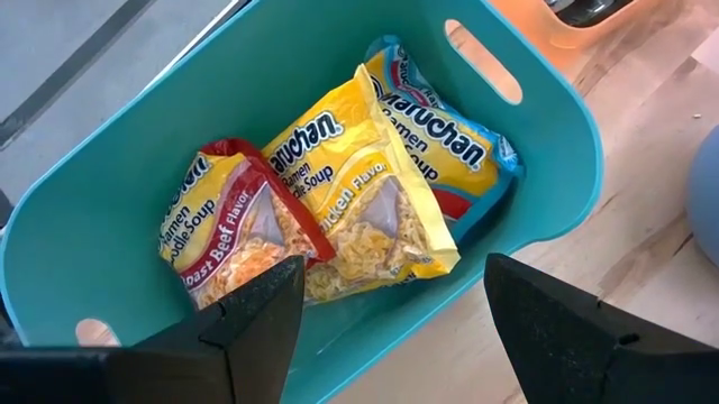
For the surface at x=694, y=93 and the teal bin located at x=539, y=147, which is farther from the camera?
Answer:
The surface at x=694, y=93
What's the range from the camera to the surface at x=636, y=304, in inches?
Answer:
About 9.9 in
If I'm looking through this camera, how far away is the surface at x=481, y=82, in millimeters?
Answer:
About 209 mm
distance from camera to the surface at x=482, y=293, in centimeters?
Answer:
About 26.5 cm
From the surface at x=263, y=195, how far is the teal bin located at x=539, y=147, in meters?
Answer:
About 0.159 m
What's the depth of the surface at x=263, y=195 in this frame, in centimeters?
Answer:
About 22.0 cm
